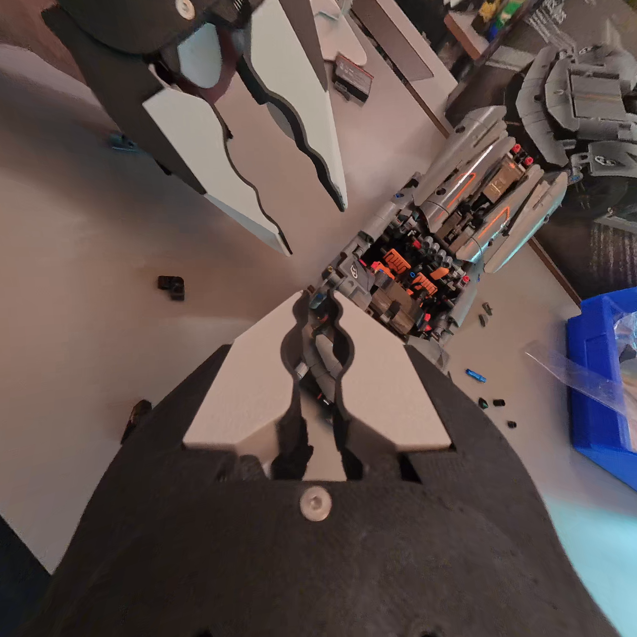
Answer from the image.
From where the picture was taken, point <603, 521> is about 11.3 inches away.
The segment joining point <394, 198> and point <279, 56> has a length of 6.1 inches.
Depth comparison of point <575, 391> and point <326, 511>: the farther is point <575, 391>.
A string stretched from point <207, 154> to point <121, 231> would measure 3.8 inches.
